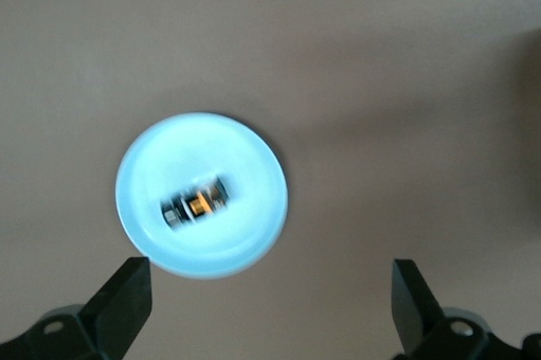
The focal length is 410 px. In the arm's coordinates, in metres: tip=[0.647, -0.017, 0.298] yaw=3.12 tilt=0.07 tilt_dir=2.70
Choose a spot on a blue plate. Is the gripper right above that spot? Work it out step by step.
Blue plate: at (190, 148)
Spot straight below the gripper: (270, 152)
Gap right in the picture ≈ -0.089 m
Gap up in the picture ≈ 0.006 m
Picture right, in the arm's axes = (cos(yaw), sin(yaw)) = (cos(3.12), sin(3.12)) = (-1.000, 0.022)
Picture up, in the arm's axes = (-sin(yaw), cos(yaw)) = (-0.022, -1.000)
Move = gap right × picture right + gap up × picture up = -0.089 × (-1.000, 0.022) + 0.006 × (-0.022, -1.000) = (0.089, -0.008) m
Goal = tip + move = (0.647, -0.017) + (0.089, -0.008) = (0.736, -0.025) m
Length of the move = √(0.089² + (-0.008)²) = 0.089 m
Lined up (within 0.02 m)? 0.089 ≥ 0.02, so no
